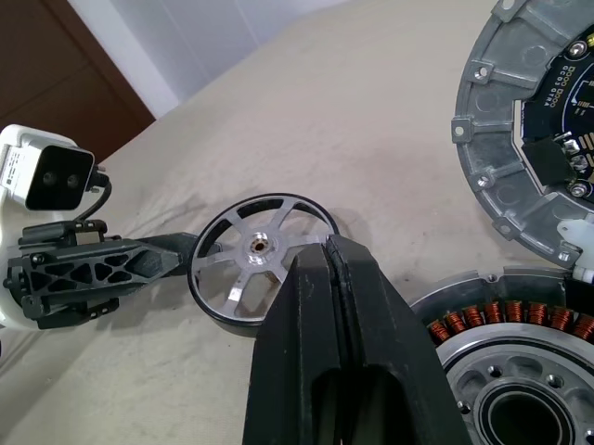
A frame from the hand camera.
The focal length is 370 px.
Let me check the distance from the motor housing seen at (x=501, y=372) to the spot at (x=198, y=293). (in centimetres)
14.0 cm
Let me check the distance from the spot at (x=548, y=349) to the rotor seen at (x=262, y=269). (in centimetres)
12.4 cm
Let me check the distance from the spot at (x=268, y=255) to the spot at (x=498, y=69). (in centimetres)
13.1 cm
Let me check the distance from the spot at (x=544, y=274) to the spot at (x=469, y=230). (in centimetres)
5.8 cm
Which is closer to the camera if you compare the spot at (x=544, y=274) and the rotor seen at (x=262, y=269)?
The spot at (x=544, y=274)
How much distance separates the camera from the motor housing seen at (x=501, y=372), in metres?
0.113 m
